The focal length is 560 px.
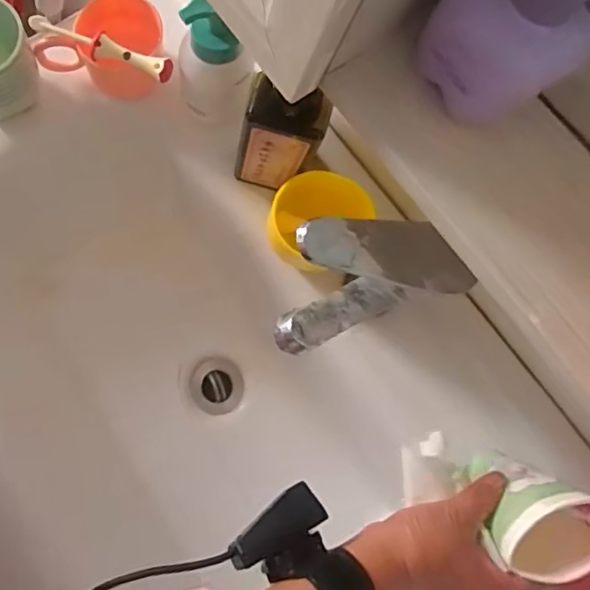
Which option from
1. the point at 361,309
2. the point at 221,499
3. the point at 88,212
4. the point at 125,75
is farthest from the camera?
the point at 221,499

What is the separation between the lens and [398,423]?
0.622 metres

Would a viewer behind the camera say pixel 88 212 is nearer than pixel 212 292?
Yes

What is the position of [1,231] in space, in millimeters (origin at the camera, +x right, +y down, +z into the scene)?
(-308, -65, 541)

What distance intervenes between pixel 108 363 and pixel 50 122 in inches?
10.88

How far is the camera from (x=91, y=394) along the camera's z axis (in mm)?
627

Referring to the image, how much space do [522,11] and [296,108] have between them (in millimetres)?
177

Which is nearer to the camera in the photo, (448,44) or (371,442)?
(448,44)

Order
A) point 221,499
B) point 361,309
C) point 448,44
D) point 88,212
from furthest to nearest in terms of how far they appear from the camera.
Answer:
point 221,499 > point 88,212 > point 361,309 > point 448,44

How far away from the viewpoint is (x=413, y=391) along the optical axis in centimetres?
61.9

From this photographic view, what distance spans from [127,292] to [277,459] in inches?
9.61

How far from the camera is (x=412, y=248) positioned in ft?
1.177

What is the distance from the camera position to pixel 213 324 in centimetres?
65.4

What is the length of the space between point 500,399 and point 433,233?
10.78 inches

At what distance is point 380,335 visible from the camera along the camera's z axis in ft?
2.062

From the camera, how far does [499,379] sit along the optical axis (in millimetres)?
576

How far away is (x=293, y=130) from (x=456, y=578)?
328mm

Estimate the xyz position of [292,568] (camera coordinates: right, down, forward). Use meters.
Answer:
(-0.007, 0.175, 0.407)

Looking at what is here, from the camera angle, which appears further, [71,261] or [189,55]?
[71,261]

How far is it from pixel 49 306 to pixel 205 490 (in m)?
0.262

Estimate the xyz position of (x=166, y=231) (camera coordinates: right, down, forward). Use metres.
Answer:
(-0.148, -0.074, 0.615)

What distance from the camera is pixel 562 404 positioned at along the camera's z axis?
53.8cm

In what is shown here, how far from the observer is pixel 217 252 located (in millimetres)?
636
